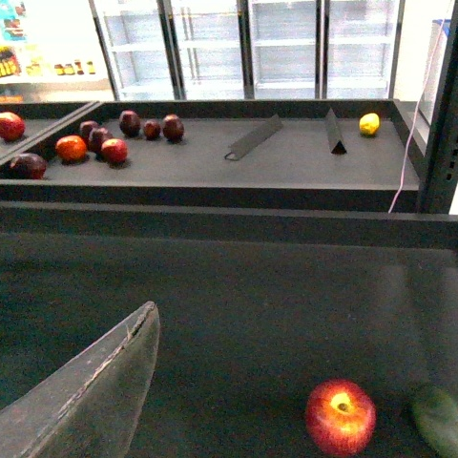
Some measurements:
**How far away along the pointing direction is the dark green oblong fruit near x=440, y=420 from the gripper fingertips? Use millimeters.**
192 millimeters.

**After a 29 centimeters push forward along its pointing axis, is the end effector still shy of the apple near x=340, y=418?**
No.

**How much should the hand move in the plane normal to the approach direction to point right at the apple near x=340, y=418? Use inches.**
Right by 2.1 inches, then down by 12.5 inches.

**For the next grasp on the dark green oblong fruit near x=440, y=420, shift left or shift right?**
Right.

